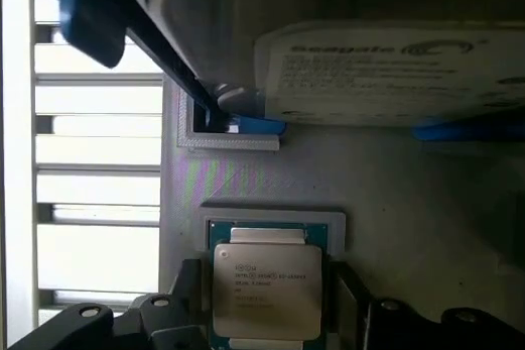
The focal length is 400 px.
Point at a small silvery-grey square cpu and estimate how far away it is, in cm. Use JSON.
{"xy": [267, 285], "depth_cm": 15.2}
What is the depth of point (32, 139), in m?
0.179
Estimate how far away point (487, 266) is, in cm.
15.9
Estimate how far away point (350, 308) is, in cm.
12.1
